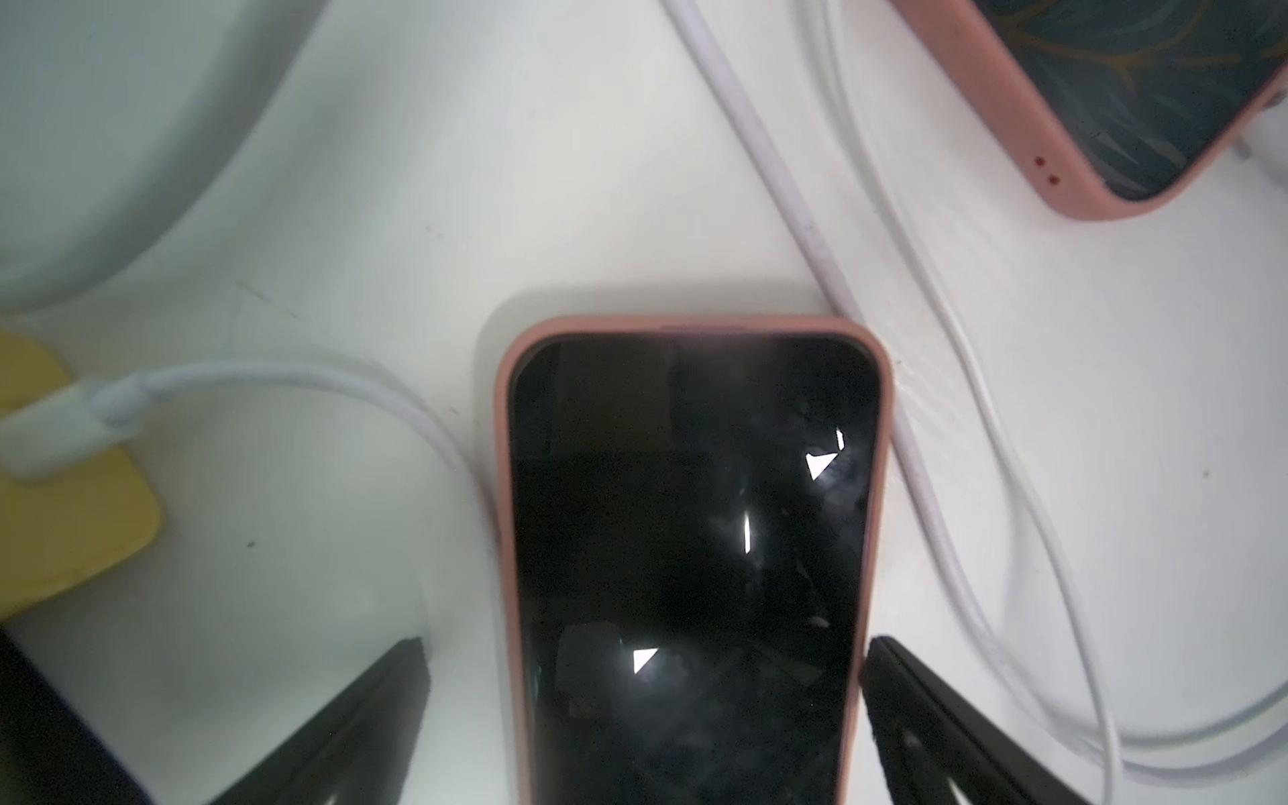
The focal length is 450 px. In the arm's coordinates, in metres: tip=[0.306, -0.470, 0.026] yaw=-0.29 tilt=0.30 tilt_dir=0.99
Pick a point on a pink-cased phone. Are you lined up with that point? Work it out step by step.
Pink-cased phone: pixel (689, 559)
Spot straight below the gripper: (643, 653)
Error right in the image: about 0.009 m
Error up in the image: about 0.022 m
Image right, in the arm's axes = (cos(yaw), sin(yaw)) = (cos(-0.29), sin(-0.29)) = (0.958, -0.286)
Image up, in the arm's axes = (-sin(yaw), cos(yaw)) = (0.286, 0.958)
Move = error right * image right + error up * image up = 0.009 * (0.958, -0.286) + 0.022 * (0.286, 0.958) = (0.015, 0.019) m
New position = tip + move = (0.306, -0.470) + (0.015, 0.019) = (0.321, -0.451) m
Length of the move = sqrt(0.015^2 + 0.019^2) = 0.024 m
Lined up (within 0.02 m)? 0.024 >= 0.02, so no
